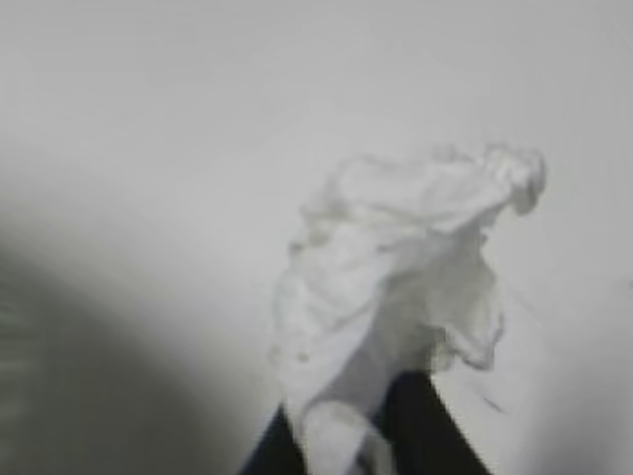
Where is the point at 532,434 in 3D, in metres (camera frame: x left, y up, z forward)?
(-0.062, -0.056, 0.251)

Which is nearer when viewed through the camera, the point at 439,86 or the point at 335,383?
the point at 335,383

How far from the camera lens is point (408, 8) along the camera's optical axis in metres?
0.289

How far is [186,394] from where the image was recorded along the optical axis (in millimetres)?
280

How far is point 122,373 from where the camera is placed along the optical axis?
0.936ft

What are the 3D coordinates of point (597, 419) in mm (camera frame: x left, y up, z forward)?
(-80, -52, 249)

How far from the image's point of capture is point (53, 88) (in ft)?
1.013

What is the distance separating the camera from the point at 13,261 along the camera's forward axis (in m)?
0.301

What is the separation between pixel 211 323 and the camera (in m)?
0.282

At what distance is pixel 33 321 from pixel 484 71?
0.542 feet

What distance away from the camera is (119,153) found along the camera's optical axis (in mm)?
299

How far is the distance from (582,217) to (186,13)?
14.6 cm

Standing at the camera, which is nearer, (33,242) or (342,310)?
(342,310)

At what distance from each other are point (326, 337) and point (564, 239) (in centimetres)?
16.6

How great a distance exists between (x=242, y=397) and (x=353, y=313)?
167mm

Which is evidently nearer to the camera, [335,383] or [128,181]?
[335,383]

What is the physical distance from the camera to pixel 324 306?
11.7 cm

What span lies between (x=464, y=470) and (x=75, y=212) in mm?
230

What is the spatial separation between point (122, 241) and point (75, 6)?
8.4 cm

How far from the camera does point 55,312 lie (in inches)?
11.57

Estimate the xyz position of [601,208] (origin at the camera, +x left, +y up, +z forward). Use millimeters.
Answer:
(-85, 9, 263)
